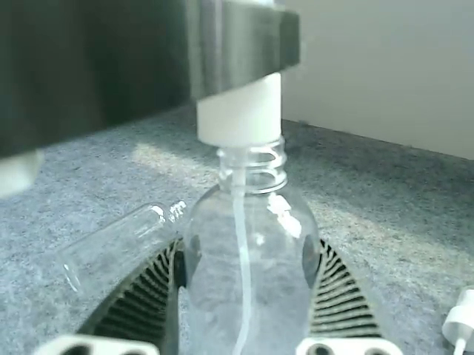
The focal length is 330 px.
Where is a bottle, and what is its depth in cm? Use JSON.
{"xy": [252, 242], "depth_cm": 10.1}
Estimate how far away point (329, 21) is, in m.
0.421
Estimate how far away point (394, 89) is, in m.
0.416
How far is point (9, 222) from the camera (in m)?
0.338
